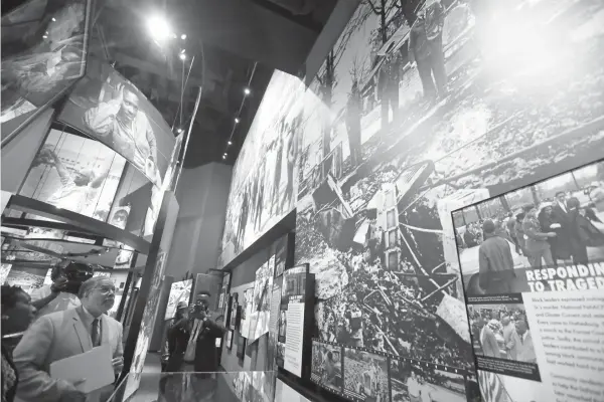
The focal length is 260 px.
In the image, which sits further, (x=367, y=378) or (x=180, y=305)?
(x=180, y=305)

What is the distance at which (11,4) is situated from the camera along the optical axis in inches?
53.7

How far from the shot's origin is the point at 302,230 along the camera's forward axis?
9.29 feet

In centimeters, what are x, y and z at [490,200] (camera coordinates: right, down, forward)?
(73, 0, 99)

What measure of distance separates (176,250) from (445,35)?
999cm

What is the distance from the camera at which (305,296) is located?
228cm

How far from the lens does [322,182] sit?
2.59 meters

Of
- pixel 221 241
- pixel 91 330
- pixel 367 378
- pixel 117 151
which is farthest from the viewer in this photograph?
pixel 221 241

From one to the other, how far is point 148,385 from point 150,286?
1.78 m

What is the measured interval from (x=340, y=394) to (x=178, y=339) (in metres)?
3.40

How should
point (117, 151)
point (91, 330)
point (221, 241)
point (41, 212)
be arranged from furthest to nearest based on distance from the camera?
point (221, 241)
point (117, 151)
point (41, 212)
point (91, 330)

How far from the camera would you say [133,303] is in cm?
324

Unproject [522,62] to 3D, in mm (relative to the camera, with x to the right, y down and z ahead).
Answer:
(902, -565, 1046)

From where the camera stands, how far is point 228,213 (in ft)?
30.7

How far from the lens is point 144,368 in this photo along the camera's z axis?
5922 millimetres

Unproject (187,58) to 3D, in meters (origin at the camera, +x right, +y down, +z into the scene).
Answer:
(-2.27, -2.83, 5.09)

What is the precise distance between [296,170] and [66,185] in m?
2.68

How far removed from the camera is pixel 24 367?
1268 millimetres

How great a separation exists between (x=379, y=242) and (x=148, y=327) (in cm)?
363

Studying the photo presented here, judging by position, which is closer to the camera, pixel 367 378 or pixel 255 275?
pixel 367 378

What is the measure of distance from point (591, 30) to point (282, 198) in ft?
10.3

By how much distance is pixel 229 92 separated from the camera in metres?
6.93

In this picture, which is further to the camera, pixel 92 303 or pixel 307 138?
pixel 307 138
